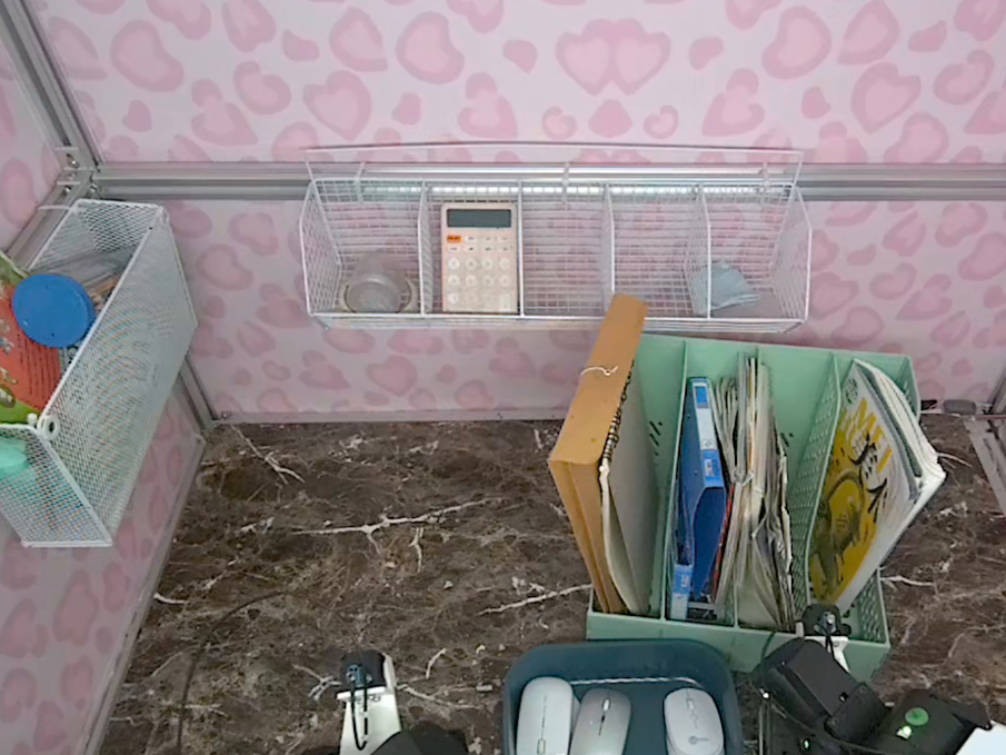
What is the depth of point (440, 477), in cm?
116.1
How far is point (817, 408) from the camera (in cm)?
96.7
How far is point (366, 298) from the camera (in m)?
0.982
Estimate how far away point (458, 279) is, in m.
0.961
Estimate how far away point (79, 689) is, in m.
0.974
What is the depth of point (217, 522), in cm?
111.3
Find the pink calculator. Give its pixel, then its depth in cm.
(479, 256), 95.9 cm
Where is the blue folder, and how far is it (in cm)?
(700, 504), 86.9 cm
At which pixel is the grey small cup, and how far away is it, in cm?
(729, 288), 102.2 cm
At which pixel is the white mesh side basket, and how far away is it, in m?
(69, 474), 0.737 m
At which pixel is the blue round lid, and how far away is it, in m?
(53, 310), 0.761 m
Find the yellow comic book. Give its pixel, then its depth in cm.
(884, 466), 85.4 cm
